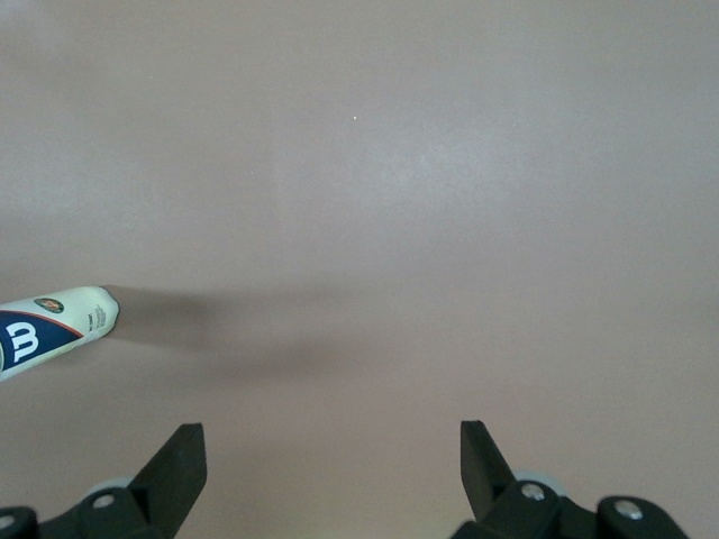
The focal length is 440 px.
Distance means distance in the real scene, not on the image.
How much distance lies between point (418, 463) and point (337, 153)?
450 millimetres

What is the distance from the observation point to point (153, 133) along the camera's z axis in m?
0.574

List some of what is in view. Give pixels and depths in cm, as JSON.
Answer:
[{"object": "can", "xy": [51, 326], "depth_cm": 46.1}]

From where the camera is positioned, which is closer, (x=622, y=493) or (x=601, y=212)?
(x=601, y=212)

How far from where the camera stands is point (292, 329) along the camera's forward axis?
602 millimetres

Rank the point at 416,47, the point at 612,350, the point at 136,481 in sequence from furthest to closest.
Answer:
the point at 612,350
the point at 416,47
the point at 136,481

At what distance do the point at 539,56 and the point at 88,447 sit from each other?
82.5 cm

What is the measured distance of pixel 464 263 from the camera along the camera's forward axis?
0.591 meters

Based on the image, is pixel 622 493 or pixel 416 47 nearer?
pixel 416 47

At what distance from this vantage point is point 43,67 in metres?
0.565

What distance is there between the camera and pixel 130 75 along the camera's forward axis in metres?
0.565

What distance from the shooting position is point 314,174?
579 mm

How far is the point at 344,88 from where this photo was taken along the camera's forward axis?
566 mm

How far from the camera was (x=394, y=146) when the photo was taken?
0.575 meters

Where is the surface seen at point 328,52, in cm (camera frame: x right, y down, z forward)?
(-4.4, -28.4, 56.1)

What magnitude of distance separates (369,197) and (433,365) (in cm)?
24.9

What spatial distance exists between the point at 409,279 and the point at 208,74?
37.9 centimetres

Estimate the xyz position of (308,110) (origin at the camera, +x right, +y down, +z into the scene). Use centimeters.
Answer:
(-7.1, -21.1, 57.0)
